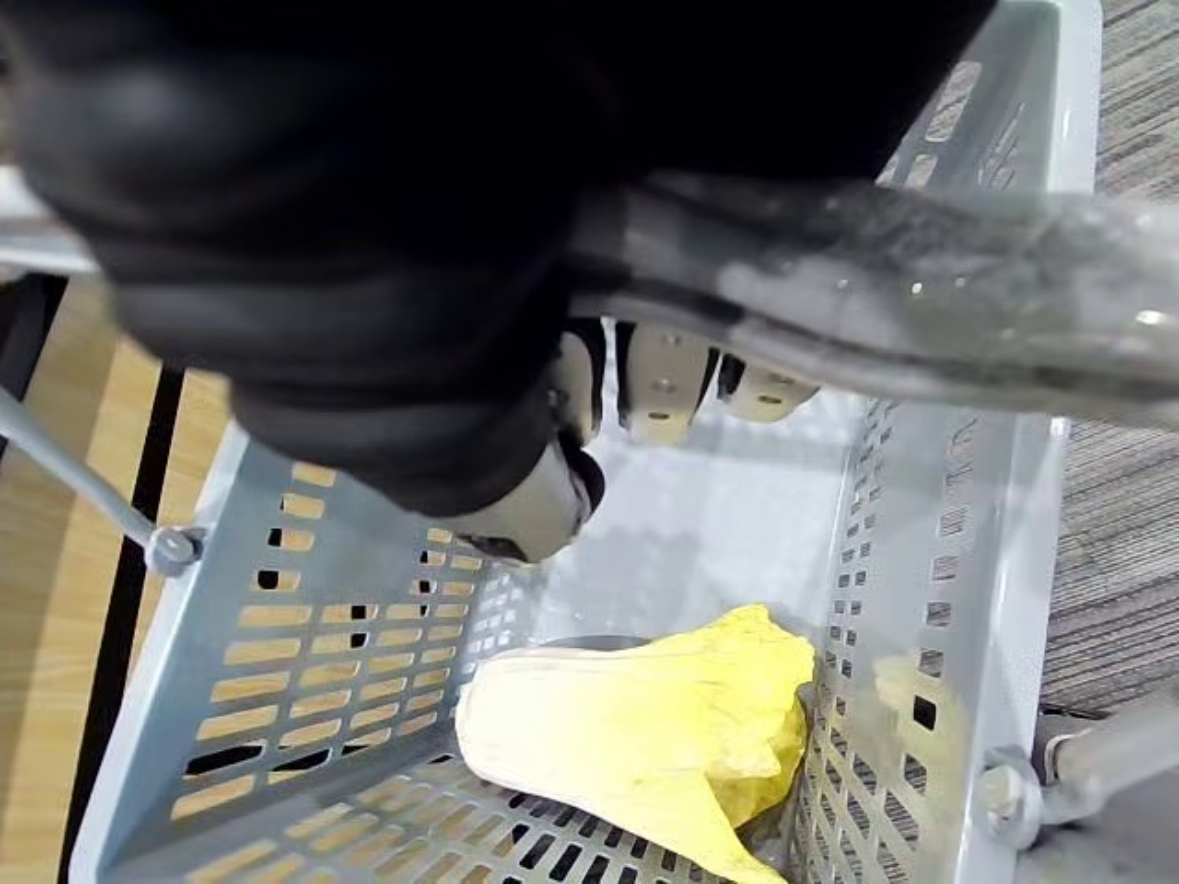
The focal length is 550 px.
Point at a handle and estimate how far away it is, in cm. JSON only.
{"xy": [883, 306], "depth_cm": 5.0}
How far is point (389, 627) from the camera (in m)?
0.285
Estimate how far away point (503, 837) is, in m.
0.251
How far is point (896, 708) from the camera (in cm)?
16.1
